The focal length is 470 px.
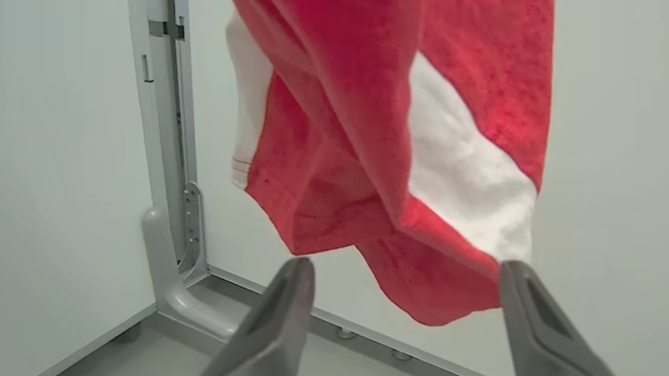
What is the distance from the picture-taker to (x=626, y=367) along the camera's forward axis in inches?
22.49

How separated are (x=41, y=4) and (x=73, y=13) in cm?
3.6

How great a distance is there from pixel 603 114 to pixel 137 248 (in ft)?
2.21

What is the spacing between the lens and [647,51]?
46.9 cm

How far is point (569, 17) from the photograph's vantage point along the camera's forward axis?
0.49m

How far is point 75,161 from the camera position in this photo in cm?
61.7

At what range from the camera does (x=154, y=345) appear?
2.718 ft

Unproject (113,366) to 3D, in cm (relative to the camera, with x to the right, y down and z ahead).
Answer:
(-36.2, 29.5, 78.0)

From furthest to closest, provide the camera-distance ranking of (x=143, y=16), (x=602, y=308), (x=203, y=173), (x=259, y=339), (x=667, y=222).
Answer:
(x=203, y=173), (x=143, y=16), (x=602, y=308), (x=667, y=222), (x=259, y=339)

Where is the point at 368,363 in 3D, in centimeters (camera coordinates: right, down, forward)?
(6.1, 31.6, 81.0)

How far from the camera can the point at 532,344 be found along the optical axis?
3.02 inches

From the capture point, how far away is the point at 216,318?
76.3cm

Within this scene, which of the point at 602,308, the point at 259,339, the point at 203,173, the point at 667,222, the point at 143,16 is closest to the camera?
the point at 259,339

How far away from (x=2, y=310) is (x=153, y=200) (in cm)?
23.7

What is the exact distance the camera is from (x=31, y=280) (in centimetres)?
60.5

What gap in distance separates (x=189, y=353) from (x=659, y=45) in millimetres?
817

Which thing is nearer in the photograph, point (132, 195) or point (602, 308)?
point (602, 308)

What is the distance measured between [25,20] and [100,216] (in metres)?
0.26

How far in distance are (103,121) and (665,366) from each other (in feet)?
2.64

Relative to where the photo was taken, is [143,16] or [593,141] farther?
[143,16]

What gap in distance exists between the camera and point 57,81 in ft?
1.89

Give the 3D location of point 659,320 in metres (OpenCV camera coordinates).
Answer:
(0.416, 0.169, 0.536)
